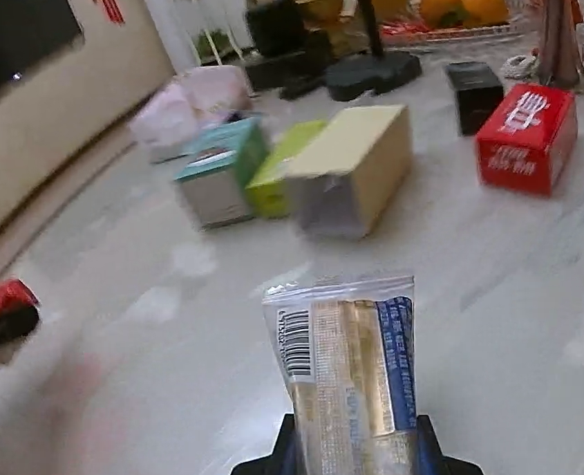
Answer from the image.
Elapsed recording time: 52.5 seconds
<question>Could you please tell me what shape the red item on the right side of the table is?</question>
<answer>Rectangular, box-shaped</answer>
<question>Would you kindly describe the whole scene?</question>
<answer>A packet in clear, gold and blue packaging is at the front, between dark gripper tips, above a pale, glossy table. Farther back are several blurry boxes, including teal, green, cream and red ones. Other dark, pale and orange items are out of focus at the far end.</answer>
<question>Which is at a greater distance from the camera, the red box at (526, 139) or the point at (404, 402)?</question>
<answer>The red box at (526, 139)</answer>
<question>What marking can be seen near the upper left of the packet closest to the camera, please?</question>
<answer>A black-and-white barcode</answer>
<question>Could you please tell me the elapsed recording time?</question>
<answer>52.5 seconds</answer>
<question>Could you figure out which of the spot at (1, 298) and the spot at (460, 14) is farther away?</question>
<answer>The spot at (460, 14)</answer>
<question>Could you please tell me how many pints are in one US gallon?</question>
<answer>8 pints</answer>
